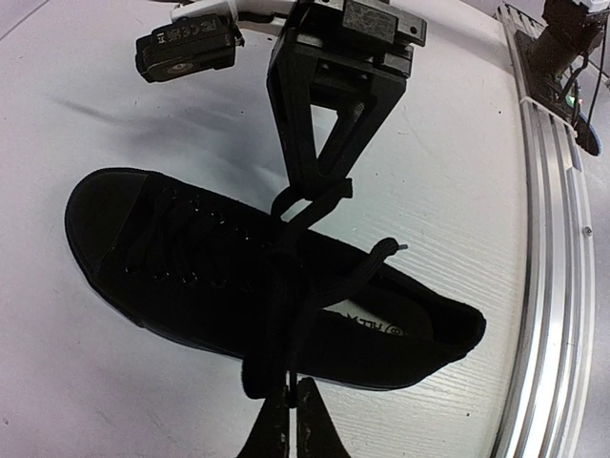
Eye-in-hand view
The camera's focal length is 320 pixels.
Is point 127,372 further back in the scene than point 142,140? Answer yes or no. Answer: no
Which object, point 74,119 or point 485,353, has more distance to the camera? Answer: point 74,119
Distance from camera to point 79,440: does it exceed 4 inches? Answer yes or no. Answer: yes
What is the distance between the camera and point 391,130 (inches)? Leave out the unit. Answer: 10.7
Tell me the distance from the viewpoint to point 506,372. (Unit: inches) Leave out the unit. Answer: 7.7
